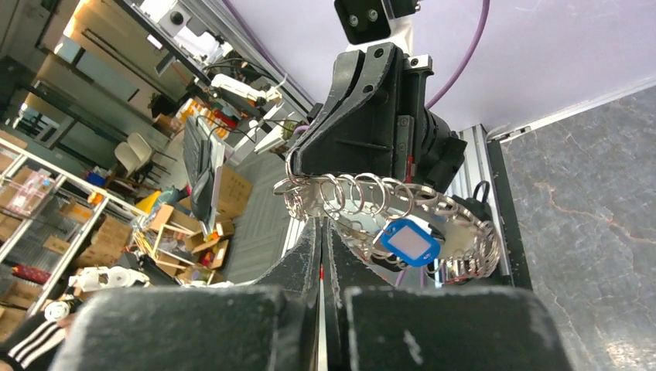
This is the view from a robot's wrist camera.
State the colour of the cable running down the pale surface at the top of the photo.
The cable is purple.
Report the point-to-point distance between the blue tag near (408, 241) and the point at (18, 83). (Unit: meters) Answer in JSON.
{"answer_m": 5.803}
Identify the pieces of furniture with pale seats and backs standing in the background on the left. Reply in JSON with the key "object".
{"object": "chairs"}
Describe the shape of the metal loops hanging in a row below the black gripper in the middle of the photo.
Round rings
